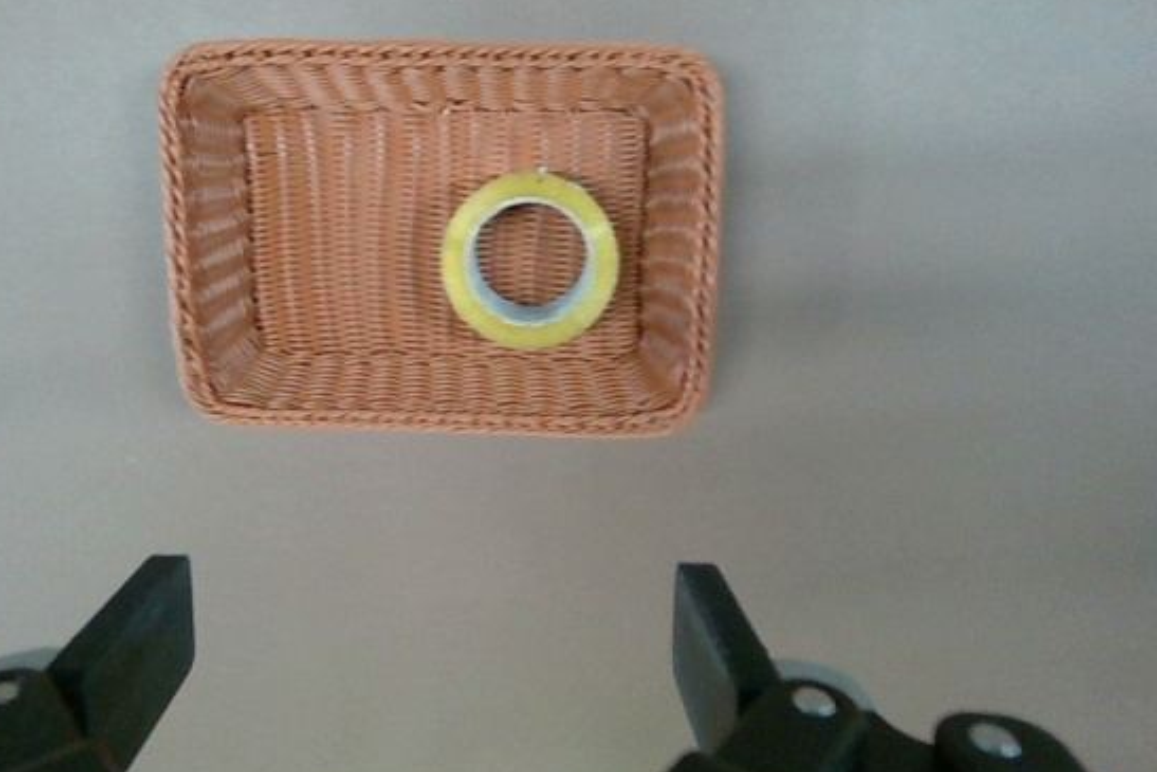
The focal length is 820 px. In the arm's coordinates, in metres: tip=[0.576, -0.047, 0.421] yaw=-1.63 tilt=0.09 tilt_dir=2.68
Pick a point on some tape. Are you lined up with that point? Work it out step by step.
Tape: pixel (525, 326)
Spot straight below the gripper: (491, 294)
Error right in the picture: about 0.022 m
Error up in the picture: about -0.019 m
Picture right, in the arm's axes = (cos(yaw), sin(yaw)) = (cos(-1.63), sin(-1.63)) = (-0.059, -0.998)
Picture up, in the arm's axes = (-sin(yaw), cos(yaw)) = (0.998, -0.059)
Move = error right * picture right + error up * picture up = 0.022 * (-0.059, -0.998) + (-0.019) * (0.998, -0.059) = (-0.020, -0.021) m
New position = tip + move = (0.576, -0.047) + (-0.020, -0.021) = (0.556, -0.068) m
Distance to move = sqrt((-0.020)^2 + (-0.021)^2) = 0.029 m
Lined up (within 0.02 m)? 0.029 >= 0.02, so no
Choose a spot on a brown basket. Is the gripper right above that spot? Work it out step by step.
Brown basket: pixel (322, 161)
Spot straight below the gripper: (491, 294)
Error right in the picture: about -0.114 m
Error up in the picture: about 0.089 m
Picture right, in the arm's axes = (cos(yaw), sin(yaw)) = (cos(-1.63), sin(-1.63)) = (-0.059, -0.998)
Picture up, in the arm's axes = (-sin(yaw), cos(yaw)) = (0.998, -0.059)
Move = error right * picture right + error up * picture up = -0.114 * (-0.059, -0.998) + 0.089 * (0.998, -0.059) = (0.096, 0.109) m
New position = tip + move = (0.576, -0.047) + (0.096, 0.109) = (0.672, 0.062) m
Distance to move = sqrt(0.096^2 + 0.109^2) = 0.145 m
Lined up (within 0.02 m)? 0.145 >= 0.02, so no
